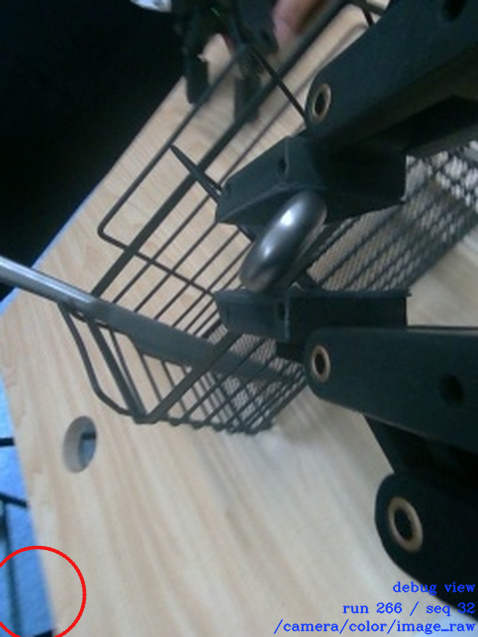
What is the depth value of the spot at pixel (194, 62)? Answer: about 400 mm
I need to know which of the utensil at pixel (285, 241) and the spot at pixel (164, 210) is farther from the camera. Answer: the spot at pixel (164, 210)
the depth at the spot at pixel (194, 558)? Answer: about 302 mm
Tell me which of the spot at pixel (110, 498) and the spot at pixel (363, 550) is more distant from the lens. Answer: the spot at pixel (110, 498)
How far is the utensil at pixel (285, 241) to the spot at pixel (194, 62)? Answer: about 400 mm
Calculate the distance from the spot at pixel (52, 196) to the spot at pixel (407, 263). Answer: about 1356 mm
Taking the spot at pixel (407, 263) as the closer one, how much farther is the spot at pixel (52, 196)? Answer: about 1105 mm
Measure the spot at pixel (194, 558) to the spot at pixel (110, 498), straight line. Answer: about 97 mm
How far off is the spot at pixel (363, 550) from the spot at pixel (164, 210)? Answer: about 213 mm
